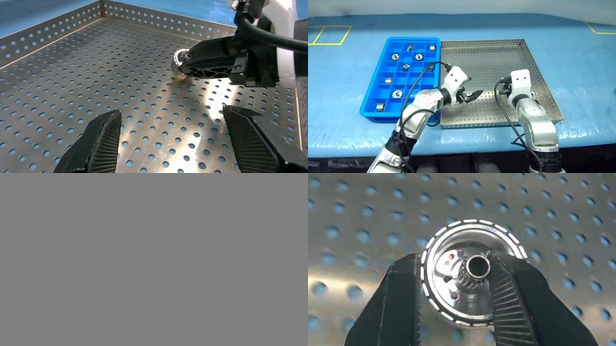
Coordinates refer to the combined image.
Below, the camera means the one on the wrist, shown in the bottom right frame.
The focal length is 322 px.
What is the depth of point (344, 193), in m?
0.189
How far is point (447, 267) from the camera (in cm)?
12.0
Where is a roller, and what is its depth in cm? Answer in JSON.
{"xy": [473, 271], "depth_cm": 10.8}
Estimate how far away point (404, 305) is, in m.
0.071
